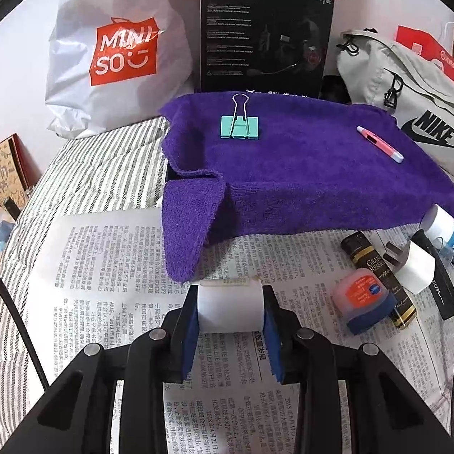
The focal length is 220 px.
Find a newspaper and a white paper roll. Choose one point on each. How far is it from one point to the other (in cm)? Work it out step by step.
Newspaper: pixel (101, 284), depth ≈ 12.3 cm
White paper roll: pixel (231, 305), depth ≈ 9.4 cm
Offset across the image ≈ 8.4 cm
Depth offset = 12.3 - 9.4 = 2.9 cm
Total distance = √(offset across the image² + depth offset²) = √(8.4² + 2.9²) = 8.9 cm
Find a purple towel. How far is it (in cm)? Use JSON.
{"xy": [310, 172], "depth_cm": 19.5}
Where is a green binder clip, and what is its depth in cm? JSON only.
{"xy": [233, 127], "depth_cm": 22.4}
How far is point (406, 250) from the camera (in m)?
0.125
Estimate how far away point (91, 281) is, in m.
0.124
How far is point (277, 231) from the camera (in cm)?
15.2
